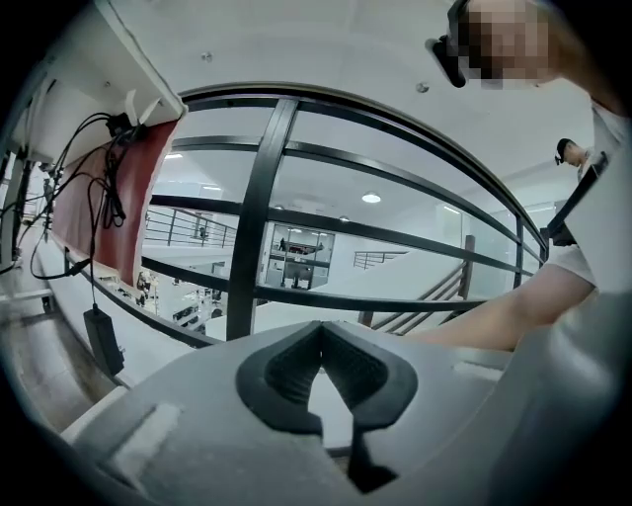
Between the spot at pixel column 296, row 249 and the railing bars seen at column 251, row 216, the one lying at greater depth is the spot at pixel column 296, row 249.
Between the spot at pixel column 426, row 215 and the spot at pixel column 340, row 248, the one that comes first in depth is the spot at pixel column 426, row 215.
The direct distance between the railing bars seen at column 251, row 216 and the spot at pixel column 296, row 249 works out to 802 centimeters.
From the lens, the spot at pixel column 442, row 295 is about 194 centimeters away.
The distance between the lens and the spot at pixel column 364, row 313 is 179 centimeters.
